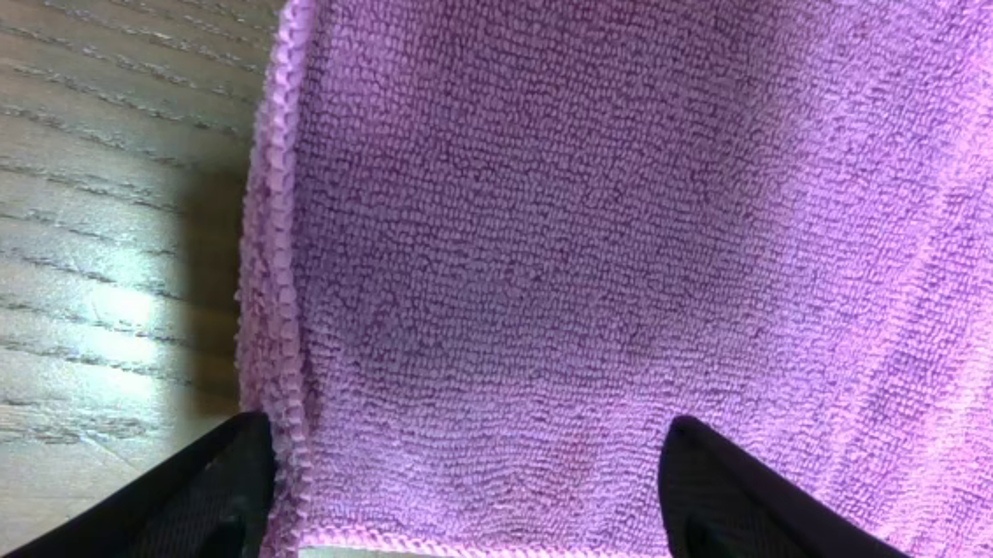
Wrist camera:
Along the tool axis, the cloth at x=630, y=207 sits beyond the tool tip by 2.8 cm.
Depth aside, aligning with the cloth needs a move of 3.2 cm right and 3.1 cm up.
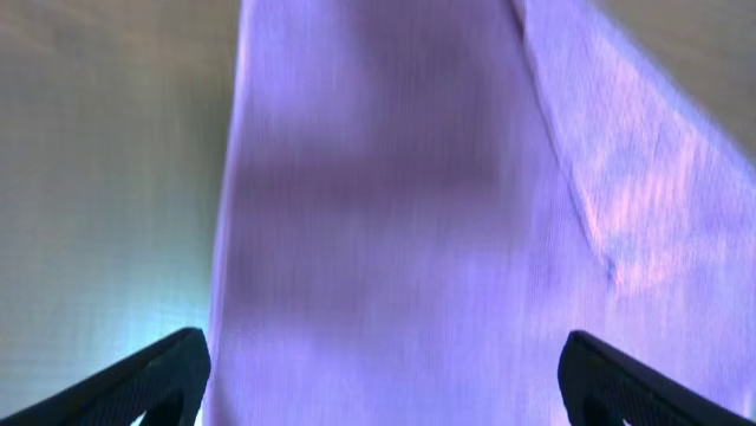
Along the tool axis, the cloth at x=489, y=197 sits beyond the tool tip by 9.6 cm.
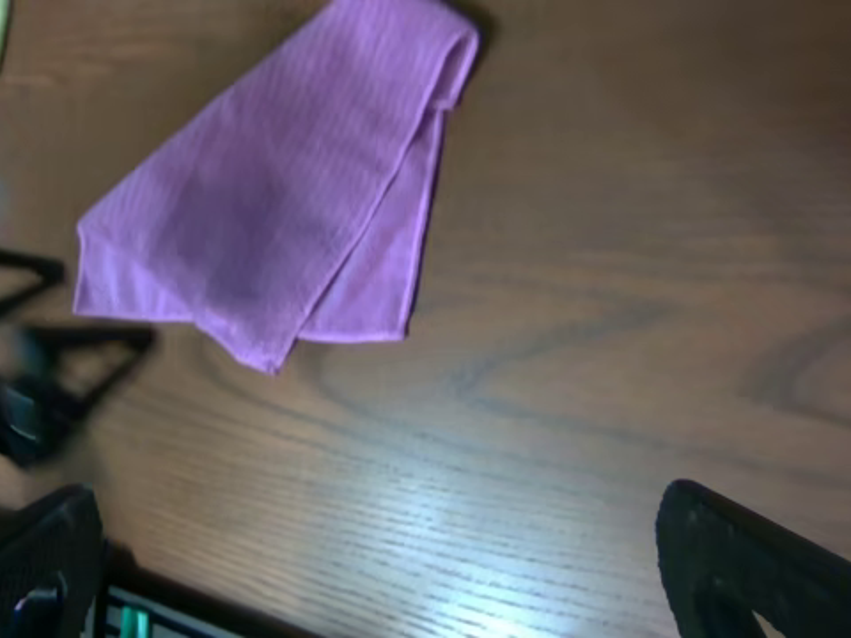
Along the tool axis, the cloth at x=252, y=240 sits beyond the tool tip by 29.1 cm.
